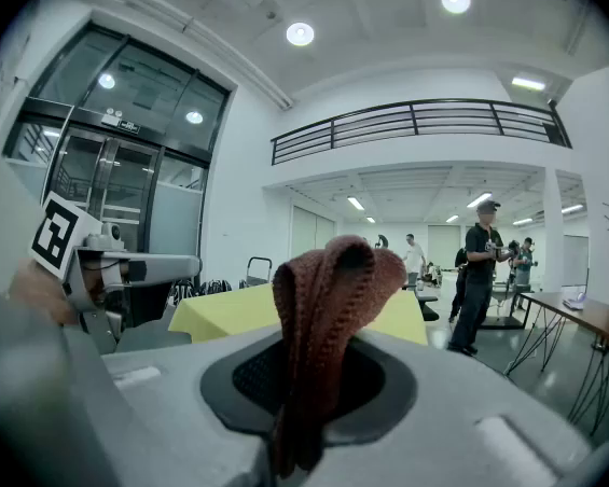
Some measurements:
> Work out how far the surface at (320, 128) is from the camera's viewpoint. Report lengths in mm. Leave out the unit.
3043
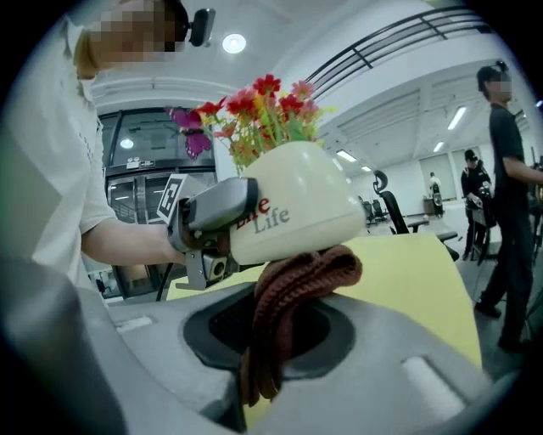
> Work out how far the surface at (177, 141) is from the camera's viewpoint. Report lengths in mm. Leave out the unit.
2594
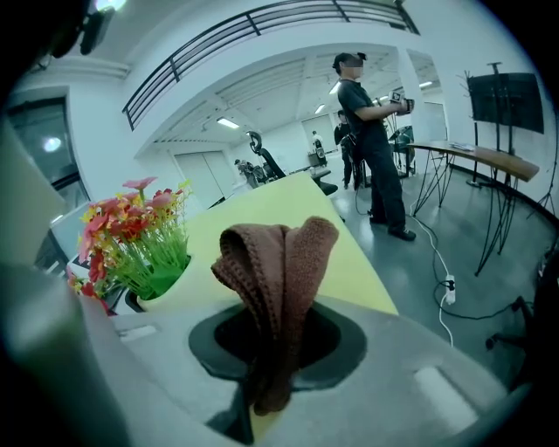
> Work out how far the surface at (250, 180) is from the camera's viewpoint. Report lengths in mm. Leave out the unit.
5140
